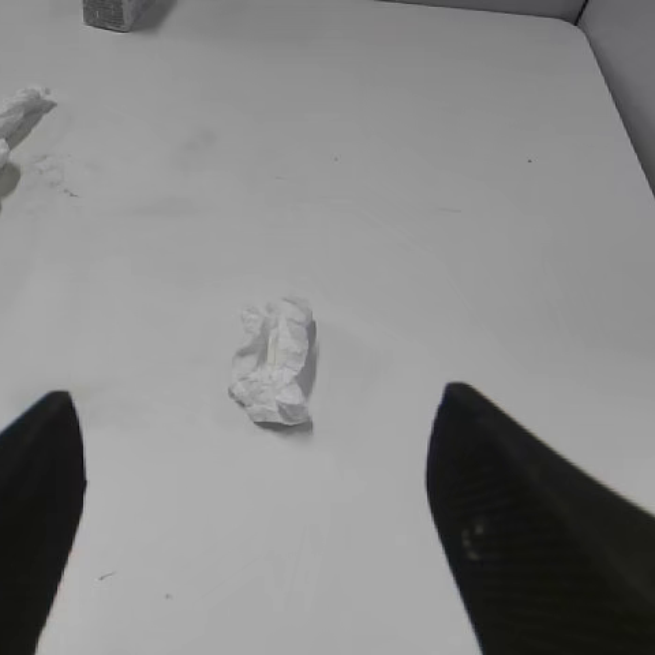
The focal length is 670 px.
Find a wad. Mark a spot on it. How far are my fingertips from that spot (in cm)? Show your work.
Where the fingertips would meet: pixel (261, 443), depth ≈ 12.1 cm
Wad: pixel (274, 360), depth ≈ 37.4 cm
Forward = object depth - fingertip depth = 37.4 - 12.1 = 25.3 cm
Right of the fingertips ≈ 0.5 cm
Down from the fingertips ≈ 0.7 cm
Distance = √(forward² + right² + down²) = √(25.3² + 0.5² + 0.7²) = 25.3 cm
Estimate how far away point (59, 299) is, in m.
0.397
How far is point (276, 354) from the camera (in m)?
0.374
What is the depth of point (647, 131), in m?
0.533
